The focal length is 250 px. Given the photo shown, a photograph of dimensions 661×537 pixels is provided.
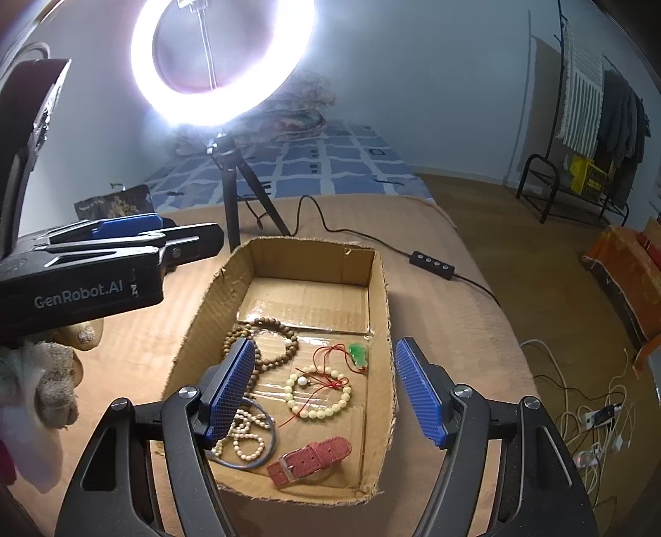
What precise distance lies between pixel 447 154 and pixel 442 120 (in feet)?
0.81

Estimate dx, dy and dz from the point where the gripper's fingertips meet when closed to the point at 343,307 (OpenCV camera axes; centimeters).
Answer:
(2.0, 0.2, 16.9)

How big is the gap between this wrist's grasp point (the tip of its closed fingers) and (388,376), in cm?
8.5

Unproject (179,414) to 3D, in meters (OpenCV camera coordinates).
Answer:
(-0.047, 0.045, 0.063)

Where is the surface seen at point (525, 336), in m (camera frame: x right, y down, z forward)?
(0.655, 0.203, 0.626)

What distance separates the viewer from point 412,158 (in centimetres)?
147.4

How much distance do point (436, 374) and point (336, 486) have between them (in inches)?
6.16

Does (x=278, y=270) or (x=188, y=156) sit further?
(x=188, y=156)

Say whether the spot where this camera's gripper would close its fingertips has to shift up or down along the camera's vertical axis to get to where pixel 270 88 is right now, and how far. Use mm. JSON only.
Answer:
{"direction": "up", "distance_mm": 237}

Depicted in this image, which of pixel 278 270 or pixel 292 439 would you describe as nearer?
pixel 292 439

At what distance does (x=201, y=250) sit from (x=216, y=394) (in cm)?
7.6

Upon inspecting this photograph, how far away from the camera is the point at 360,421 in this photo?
0.653ft

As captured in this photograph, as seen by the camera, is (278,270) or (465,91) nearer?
(278,270)

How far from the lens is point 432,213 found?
48.7 cm

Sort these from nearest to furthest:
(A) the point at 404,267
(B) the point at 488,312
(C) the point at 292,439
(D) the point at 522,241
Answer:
(C) the point at 292,439 < (B) the point at 488,312 < (A) the point at 404,267 < (D) the point at 522,241

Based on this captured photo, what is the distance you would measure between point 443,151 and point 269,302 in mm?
1655

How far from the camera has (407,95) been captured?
3.883 ft

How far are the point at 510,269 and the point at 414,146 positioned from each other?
1000 millimetres

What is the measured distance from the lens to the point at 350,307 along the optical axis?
0.979 feet

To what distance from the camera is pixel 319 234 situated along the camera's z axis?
1.397 feet

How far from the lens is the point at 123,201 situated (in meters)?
0.29

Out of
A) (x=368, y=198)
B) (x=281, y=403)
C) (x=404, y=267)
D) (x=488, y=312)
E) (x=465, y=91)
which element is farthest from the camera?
(x=465, y=91)

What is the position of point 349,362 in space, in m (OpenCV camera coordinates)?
(0.024, 0.090, 0.249)

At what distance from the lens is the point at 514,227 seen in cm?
109.5

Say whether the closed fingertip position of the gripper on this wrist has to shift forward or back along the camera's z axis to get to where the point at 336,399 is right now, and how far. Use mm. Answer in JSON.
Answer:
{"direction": "forward", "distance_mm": 89}

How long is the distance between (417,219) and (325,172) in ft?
1.07

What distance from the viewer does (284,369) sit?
243mm
